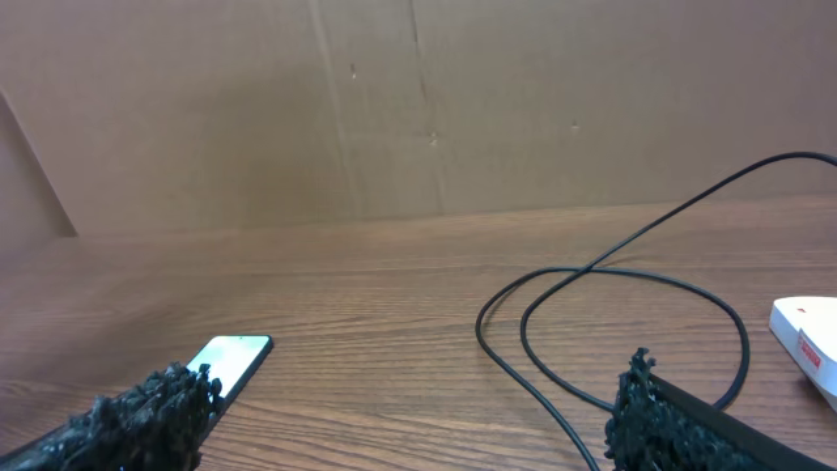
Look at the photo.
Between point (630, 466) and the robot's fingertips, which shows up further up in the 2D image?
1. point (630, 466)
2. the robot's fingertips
2.
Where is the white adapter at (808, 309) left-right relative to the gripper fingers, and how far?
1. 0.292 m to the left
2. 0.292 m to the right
2.
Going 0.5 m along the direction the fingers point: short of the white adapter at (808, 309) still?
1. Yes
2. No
2.
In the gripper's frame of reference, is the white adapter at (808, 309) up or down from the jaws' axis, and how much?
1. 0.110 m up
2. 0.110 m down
2.
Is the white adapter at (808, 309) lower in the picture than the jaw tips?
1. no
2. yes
1.
